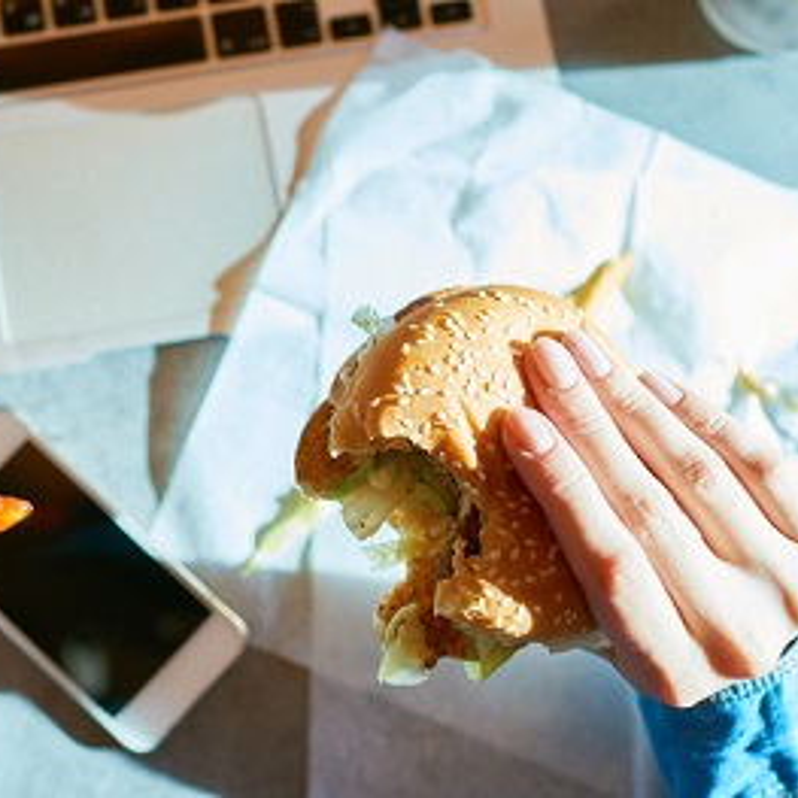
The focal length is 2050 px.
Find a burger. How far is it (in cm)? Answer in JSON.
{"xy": [447, 480], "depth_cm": 65.5}
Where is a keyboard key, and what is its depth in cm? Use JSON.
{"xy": [80, 56], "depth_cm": 76.3}
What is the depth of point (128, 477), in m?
0.77
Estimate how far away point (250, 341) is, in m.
0.77
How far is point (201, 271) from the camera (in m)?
0.76
